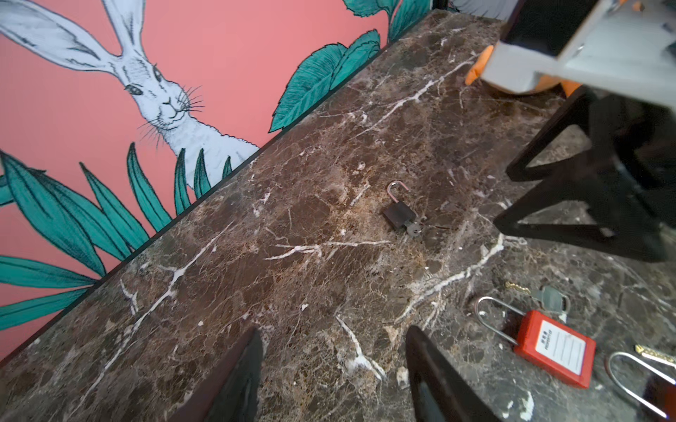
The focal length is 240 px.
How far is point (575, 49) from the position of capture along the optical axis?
0.389ft

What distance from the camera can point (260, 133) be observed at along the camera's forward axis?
0.470 m

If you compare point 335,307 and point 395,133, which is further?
point 395,133

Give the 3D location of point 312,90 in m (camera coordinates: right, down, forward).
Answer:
(-0.038, -0.225, 0.504)

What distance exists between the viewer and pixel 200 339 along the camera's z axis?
291 millimetres

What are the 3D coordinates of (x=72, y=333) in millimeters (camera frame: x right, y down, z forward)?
(-361, 170, 331)

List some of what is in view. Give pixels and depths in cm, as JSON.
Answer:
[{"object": "padlock", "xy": [399, 213], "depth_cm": 30.8}, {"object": "key", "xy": [548, 297], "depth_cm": 23.7}]

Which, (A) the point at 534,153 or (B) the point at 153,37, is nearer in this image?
(A) the point at 534,153

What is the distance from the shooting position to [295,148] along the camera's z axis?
16.81 inches

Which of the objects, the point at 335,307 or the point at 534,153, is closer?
the point at 534,153

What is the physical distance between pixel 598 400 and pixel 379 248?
0.217 m

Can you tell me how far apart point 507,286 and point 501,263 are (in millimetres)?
24

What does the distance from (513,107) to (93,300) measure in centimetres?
69.6

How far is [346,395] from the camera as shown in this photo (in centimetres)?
23.2

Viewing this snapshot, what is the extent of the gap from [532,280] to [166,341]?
430mm

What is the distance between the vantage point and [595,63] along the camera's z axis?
12.2 centimetres

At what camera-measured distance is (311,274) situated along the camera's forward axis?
30.2 centimetres

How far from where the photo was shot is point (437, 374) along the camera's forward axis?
0.068 metres
